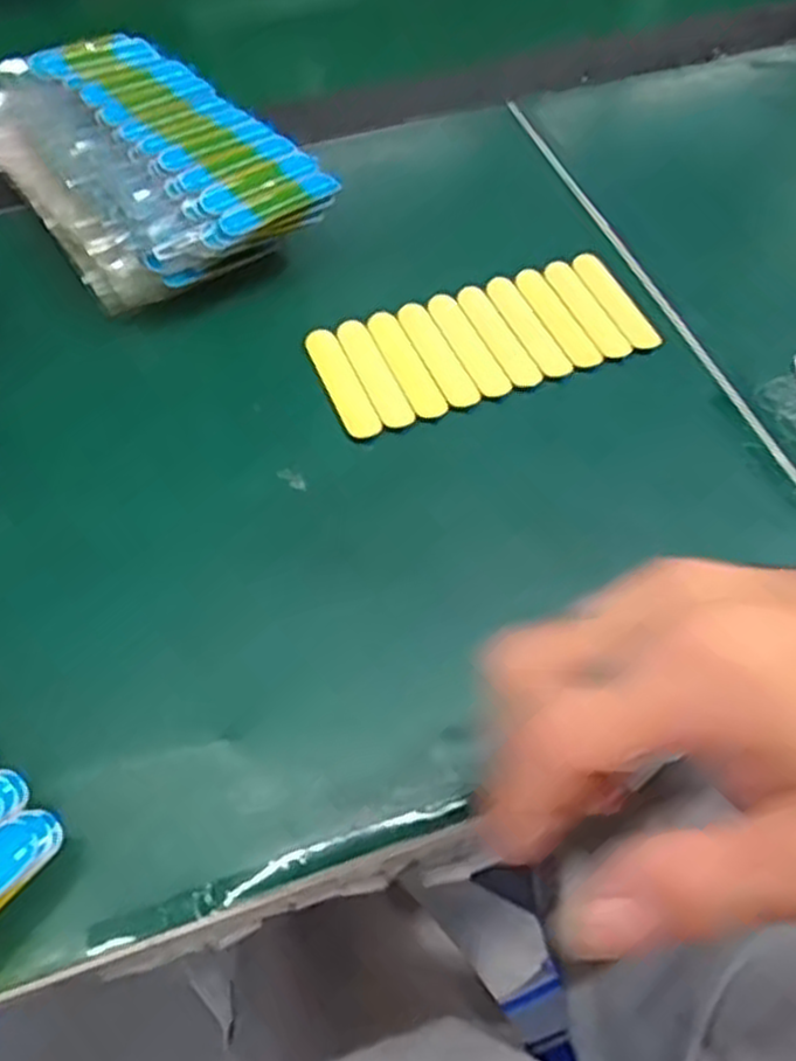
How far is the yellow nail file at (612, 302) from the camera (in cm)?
41.8
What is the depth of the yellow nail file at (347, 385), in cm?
39.4
